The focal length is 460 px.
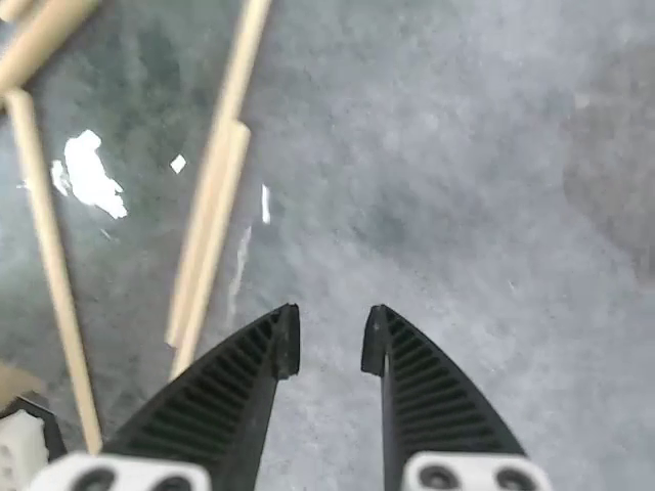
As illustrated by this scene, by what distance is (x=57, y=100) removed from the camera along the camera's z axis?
0.15 m

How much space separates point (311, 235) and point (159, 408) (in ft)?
0.29

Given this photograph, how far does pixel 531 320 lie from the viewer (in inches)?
6.84

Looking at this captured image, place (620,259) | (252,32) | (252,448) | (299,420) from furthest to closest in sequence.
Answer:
(299,420) > (620,259) > (252,32) > (252,448)

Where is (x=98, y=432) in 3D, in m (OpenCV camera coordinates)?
(-0.099, 0.077, 0.192)

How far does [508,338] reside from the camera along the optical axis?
176 mm

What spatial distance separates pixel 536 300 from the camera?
0.561ft

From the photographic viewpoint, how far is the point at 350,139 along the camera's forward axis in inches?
6.01

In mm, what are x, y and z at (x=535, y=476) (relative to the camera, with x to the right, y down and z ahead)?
(31, 36, 73)

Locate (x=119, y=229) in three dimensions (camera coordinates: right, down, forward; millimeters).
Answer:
(-77, -6, 163)

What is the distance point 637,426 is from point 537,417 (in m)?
0.04

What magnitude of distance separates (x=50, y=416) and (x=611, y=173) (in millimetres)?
232

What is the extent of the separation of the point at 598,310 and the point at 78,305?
0.19 m

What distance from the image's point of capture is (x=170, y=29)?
0.14m

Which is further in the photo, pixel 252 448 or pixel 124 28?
pixel 124 28

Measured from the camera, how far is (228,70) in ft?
0.48

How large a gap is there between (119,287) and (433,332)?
11.8 centimetres

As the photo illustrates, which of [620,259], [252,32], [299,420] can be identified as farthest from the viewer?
[299,420]

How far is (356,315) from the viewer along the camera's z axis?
0.17 metres

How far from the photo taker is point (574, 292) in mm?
170

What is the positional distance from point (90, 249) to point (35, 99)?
5.2 centimetres

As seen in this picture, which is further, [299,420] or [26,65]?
[299,420]

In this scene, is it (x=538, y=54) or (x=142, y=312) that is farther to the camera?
(x=142, y=312)
